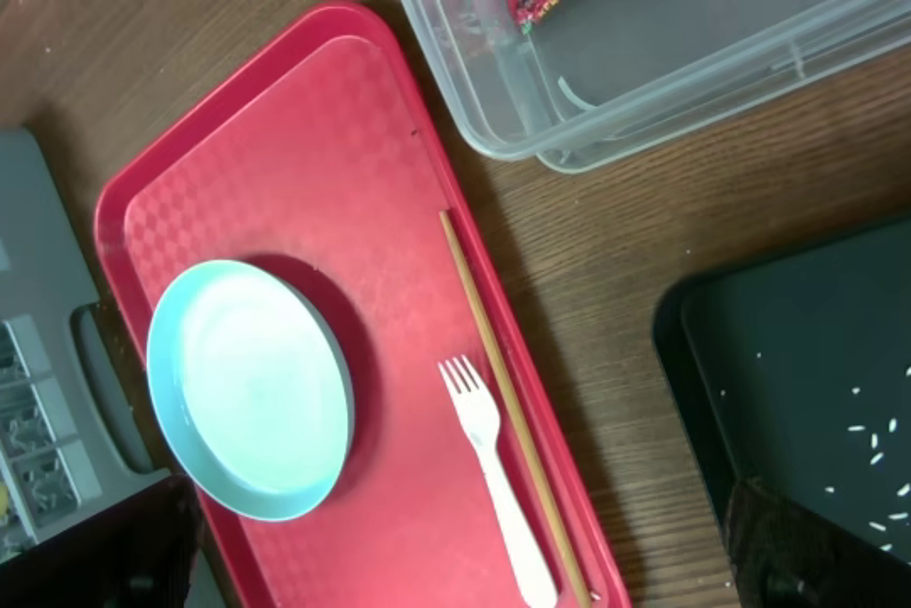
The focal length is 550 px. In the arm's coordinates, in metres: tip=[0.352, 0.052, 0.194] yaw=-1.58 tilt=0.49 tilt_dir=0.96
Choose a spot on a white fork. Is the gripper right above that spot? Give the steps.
White fork: pixel (473, 399)
Going straight down, the gripper lands at: (624, 313)
Offset right in the picture ≈ -0.080 m
Offset up in the picture ≈ -0.055 m
Picture right, in the arm's axes = (cos(yaw), sin(yaw)) = (cos(-1.58), sin(-1.58)) = (-0.009, -1.000)
Picture up, in the arm's axes = (-sin(yaw), cos(yaw)) = (1.000, -0.009)
Move = offset right × picture right + offset up × picture up = -0.080 × (-0.009, -1.000) + (-0.055) × (1.000, -0.009) = (-0.054, 0.080) m
New position = tip + move = (0.352, 0.052) + (-0.054, 0.080) = (0.298, 0.132) m
Length of the move = √((-0.054)² + 0.080²) = 0.097 m
Lined up (within 0.02 m)? 0.097 ≥ 0.02, so no
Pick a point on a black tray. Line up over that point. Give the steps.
Black tray: pixel (798, 326)
Going straight down, the gripper lands at: (624, 313)
Offset right in the picture ≈ 0.077 m
Offset up in the picture ≈ 0.001 m
Picture right, in the arm's axes = (cos(yaw), sin(yaw)) = (cos(-1.58), sin(-1.58)) = (-0.009, -1.000)
Picture up, in the arm's axes = (-sin(yaw), cos(yaw)) = (1.000, -0.009)
Move = offset right × picture right + offset up × picture up = 0.077 × (-0.009, -1.000) + 0.001 × (1.000, -0.009) = (0.000, -0.077) m
New position = tip + move = (0.352, 0.052) + (0.000, -0.077) = (0.352, -0.025) m
Length of the move = √(0.000² + (-0.077)²) = 0.077 m
Lined up already (within 0.02 m)? 0.077 ≥ 0.02, so no
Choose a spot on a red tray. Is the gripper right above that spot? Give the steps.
Red tray: pixel (296, 183)
Going straight down, the gripper lands at: (624, 313)
Offset right in the picture ≈ -0.208 m
Offset up in the picture ≈ 0.069 m
Picture right, in the arm's axes = (cos(yaw), sin(yaw)) = (cos(-1.58), sin(-1.58)) = (-0.009, -1.000)
Picture up, in the arm's axes = (-sin(yaw), cos(yaw)) = (1.000, -0.009)
Move = offset right × picture right + offset up × picture up = -0.208 × (-0.009, -1.000) + 0.069 × (1.000, -0.009) = (0.071, 0.207) m
New position = tip + move = (0.352, 0.052) + (0.071, 0.207) = (0.423, 0.259) m
Length of the move = √(0.071² + 0.207²) = 0.219 m
Lined up (within 0.02 m)? 0.219 ≥ 0.02, so no
